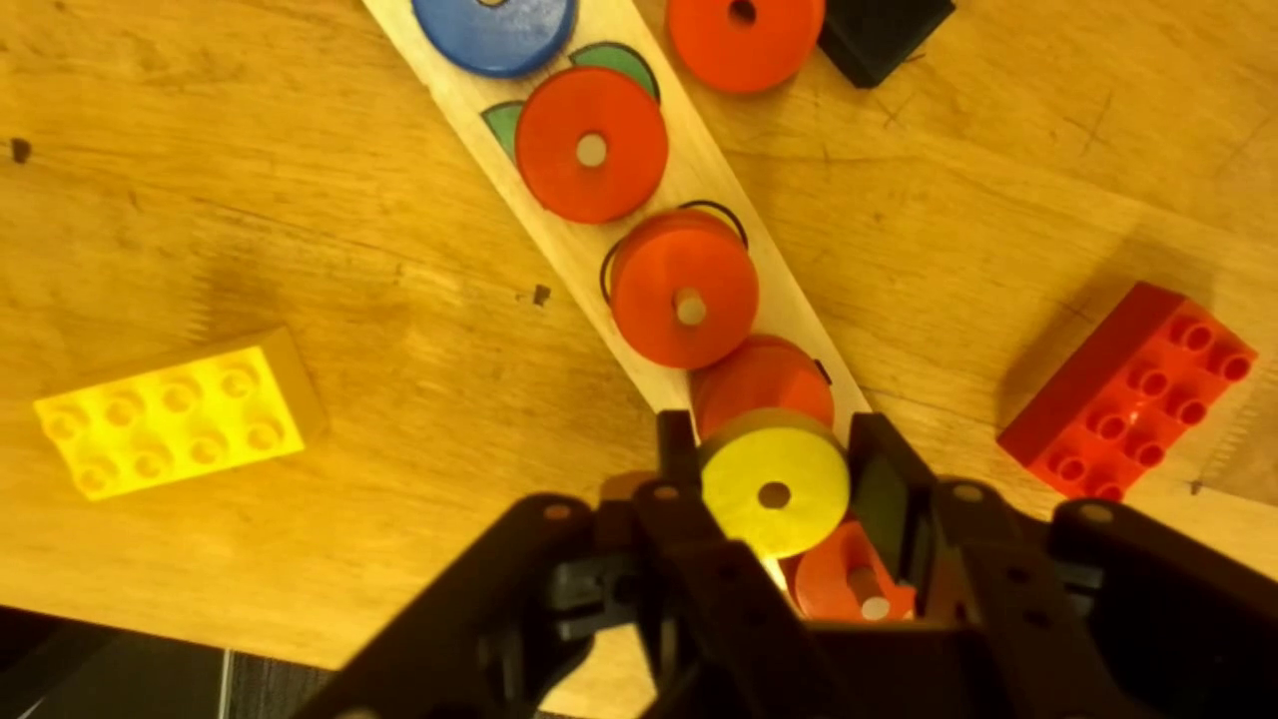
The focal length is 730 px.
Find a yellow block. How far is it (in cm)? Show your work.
Position in the image: (206, 410)
Opposite edges: (166, 358), (195, 476)
Apparent size = sqrt((195 - 166)^2 + (476 - 358)^2) = 122 px
Actual size: about 3.4 cm
Distance from the camera = focal length * actual size / apparent size = 730 * 3.4 / 122 = 20.3 cm
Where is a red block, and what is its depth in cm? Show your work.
Position in the image: (1160, 360)
Opposite edges: (1050, 485), (1207, 312)
Apparent size = sqrt((1207 - 1050)^2 + (485 - 312)^2) = 234 px
Actual size: about 6.3 cm
Distance from the camera = focal length * actual size / apparent size = 730 * 6.3 / 234 = 19.7 cm
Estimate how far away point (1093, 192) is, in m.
0.207
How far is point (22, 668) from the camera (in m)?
0.368
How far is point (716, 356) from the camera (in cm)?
18.6
